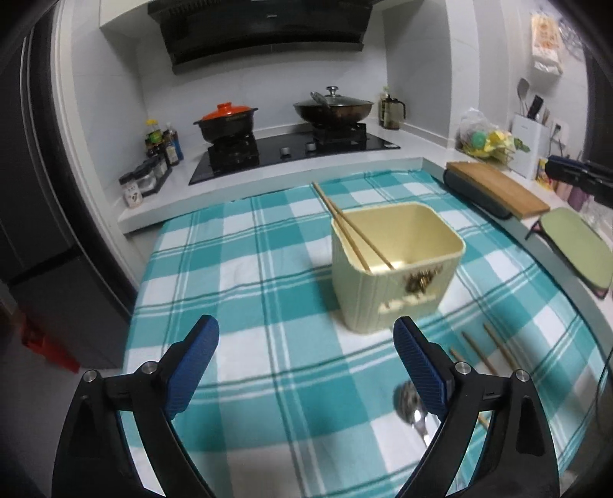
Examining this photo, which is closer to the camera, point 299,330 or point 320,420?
point 320,420

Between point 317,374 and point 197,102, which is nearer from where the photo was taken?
point 317,374

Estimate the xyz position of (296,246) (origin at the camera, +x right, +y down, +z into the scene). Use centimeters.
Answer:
(-1.5, -1.5, 47.1)

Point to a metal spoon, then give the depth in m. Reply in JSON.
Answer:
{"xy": [408, 402], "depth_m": 0.213}

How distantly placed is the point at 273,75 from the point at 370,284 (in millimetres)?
1102

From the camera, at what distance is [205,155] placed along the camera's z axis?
3.006ft

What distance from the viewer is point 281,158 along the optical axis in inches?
28.77

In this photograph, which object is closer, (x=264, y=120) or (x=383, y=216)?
(x=383, y=216)

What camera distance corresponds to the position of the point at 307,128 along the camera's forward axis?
1.076 metres

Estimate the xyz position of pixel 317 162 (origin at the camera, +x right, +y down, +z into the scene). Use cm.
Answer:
(3.9, -27.9, 68.5)

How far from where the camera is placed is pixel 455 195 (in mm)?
595

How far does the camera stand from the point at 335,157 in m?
0.708

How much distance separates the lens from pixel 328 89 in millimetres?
770

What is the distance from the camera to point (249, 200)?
0.635m

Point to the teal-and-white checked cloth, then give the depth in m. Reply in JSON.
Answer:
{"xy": [268, 307], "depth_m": 0.363}

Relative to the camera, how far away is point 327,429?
0.217 metres

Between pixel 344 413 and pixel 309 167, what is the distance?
612mm

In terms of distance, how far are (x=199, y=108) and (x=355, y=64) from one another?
0.813 metres

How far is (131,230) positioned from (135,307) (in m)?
0.339

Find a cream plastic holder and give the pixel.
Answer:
(396,264)
